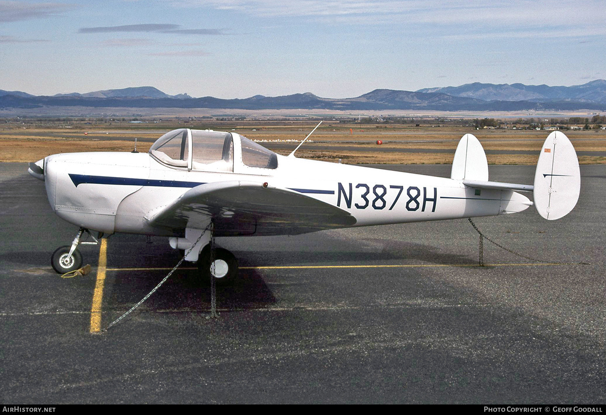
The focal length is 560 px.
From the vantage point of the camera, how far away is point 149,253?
372 inches

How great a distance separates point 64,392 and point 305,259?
5225mm

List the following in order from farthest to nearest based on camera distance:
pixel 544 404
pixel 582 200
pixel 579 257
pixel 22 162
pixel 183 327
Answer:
pixel 22 162 → pixel 582 200 → pixel 579 257 → pixel 183 327 → pixel 544 404

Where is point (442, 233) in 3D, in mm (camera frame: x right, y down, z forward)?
(2919, 552, 11766)

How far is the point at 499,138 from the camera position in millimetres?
65625

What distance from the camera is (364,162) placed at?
29.2 m

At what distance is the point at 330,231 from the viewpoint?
11.8 m

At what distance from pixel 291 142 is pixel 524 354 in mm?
50297

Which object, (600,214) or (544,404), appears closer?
(544,404)

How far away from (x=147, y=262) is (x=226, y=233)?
5.70 ft

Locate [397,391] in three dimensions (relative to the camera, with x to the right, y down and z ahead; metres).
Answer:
(0.79, 1.53, 4.70)

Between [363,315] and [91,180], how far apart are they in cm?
393

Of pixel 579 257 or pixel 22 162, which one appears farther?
pixel 22 162

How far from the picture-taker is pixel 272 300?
711 centimetres

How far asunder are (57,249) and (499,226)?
9189 millimetres

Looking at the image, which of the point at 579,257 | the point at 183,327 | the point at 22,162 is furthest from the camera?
the point at 22,162

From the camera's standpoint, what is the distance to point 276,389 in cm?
471

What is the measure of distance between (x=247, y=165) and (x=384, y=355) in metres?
3.44

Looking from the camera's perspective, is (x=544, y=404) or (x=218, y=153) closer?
(x=544, y=404)

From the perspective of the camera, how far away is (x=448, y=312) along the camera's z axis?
6746 millimetres

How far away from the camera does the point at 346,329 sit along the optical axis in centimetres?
612

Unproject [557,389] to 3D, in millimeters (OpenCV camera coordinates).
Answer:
(2153, 1538, 4777)

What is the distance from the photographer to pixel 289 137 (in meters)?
70.5
